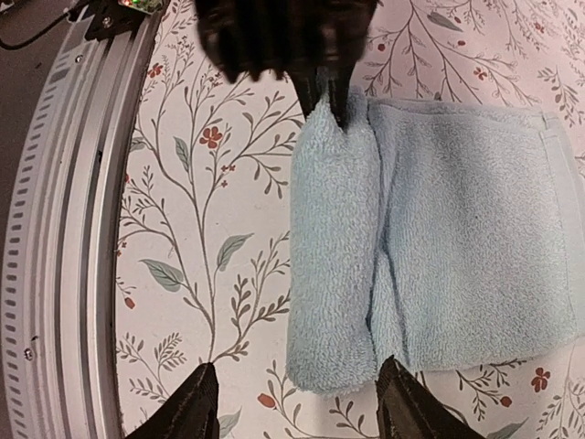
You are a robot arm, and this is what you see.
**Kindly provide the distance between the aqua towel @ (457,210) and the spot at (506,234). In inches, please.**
1.4 inches

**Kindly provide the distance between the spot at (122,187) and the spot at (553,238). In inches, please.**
11.3 inches

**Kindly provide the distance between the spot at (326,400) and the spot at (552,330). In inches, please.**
5.5 inches

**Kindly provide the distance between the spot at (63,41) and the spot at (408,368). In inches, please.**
17.5 inches

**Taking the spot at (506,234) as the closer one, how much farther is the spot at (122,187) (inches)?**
1.9 inches

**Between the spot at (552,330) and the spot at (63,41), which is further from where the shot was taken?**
The spot at (63,41)

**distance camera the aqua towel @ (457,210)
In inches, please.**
6.1 inches

